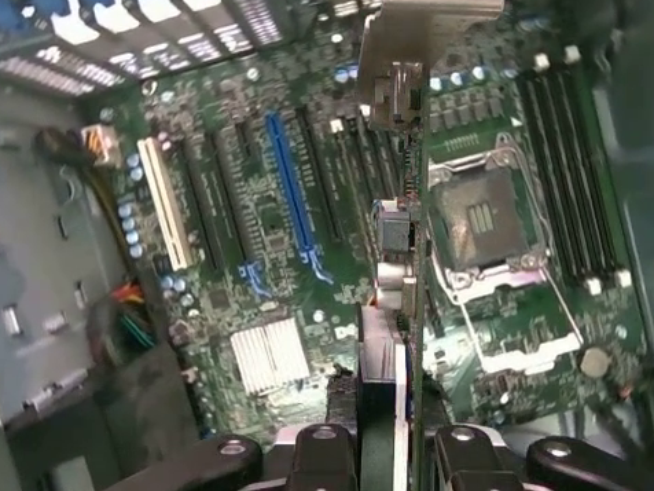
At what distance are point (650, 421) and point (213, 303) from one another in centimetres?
31.7

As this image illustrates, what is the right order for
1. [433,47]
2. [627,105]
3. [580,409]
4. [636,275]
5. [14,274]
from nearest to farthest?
[433,47] < [14,274] < [627,105] < [636,275] < [580,409]

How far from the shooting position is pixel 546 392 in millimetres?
363

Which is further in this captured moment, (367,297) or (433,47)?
(367,297)

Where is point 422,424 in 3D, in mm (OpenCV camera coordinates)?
(21, 40, 120)

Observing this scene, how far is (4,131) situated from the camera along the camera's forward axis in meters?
0.280

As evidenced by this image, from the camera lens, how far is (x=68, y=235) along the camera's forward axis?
314 millimetres

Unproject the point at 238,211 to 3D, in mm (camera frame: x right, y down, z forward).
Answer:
(-58, -23, 361)

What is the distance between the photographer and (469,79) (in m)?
0.345

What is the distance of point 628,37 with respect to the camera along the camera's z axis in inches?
11.28

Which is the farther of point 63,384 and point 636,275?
point 636,275

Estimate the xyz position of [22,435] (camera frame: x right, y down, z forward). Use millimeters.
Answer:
(-126, 78, 232)

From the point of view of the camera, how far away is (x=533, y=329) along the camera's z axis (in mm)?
360

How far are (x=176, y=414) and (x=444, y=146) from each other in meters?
0.235

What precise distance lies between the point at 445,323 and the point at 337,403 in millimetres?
243

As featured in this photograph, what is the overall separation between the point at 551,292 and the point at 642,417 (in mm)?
120

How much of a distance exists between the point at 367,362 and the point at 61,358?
0.672ft

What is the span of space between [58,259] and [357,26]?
22.7cm

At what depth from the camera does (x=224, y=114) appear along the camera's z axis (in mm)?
357

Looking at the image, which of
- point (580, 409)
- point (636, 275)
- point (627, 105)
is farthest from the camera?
point (580, 409)

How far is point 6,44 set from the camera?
250mm

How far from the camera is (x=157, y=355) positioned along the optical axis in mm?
325
